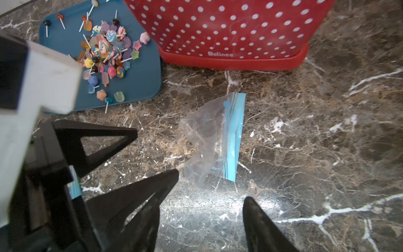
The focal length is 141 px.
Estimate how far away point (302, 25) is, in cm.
16.0
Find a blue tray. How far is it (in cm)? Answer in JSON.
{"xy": [142, 87], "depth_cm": 33.1}
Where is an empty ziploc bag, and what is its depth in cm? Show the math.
Pixel: (209, 139)
Edge pixels: (186, 137), (240, 141)
Apparent size = √((240 - 186)² + (141 - 137)²) = 54 px
Actual size ≈ 11.3 cm
Depth = focal length × actual size / apparent size = 141 × 11.3 / 54 = 29.5 cm
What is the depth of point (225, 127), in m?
0.28
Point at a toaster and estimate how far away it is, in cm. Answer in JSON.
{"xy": [229, 33], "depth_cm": 18.6}
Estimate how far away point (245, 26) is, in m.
0.17
